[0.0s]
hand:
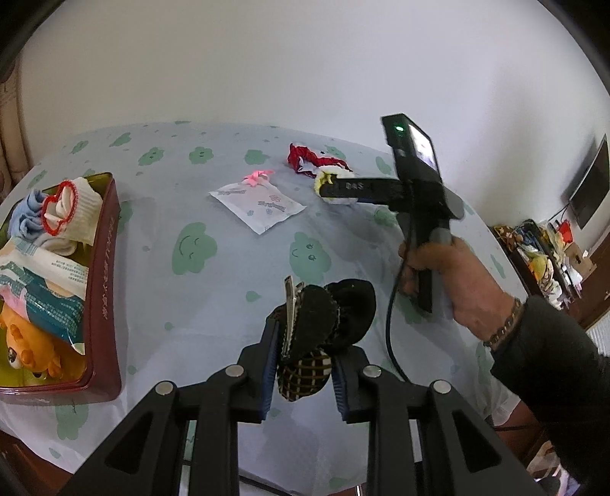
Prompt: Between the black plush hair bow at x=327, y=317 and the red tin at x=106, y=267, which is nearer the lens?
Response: black plush hair bow

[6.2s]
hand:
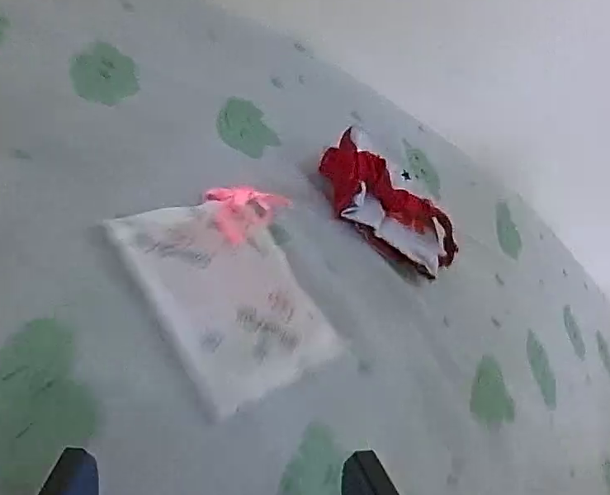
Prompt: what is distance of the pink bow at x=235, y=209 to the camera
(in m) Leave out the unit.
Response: 0.269

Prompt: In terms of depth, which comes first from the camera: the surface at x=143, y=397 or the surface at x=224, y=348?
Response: surface at x=143, y=397

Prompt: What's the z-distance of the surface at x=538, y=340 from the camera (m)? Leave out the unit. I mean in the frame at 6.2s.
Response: 0.431

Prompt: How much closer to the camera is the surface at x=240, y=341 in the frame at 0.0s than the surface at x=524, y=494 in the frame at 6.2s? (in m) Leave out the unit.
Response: 0.121

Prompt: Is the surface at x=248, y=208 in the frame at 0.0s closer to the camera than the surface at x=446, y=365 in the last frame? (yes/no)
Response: Yes

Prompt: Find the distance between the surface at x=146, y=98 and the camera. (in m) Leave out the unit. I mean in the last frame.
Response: 0.294

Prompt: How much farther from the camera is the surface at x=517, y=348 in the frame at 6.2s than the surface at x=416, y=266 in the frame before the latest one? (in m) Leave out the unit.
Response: 0.172

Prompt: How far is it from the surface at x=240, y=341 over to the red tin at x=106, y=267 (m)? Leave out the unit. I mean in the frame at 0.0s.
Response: 0.140

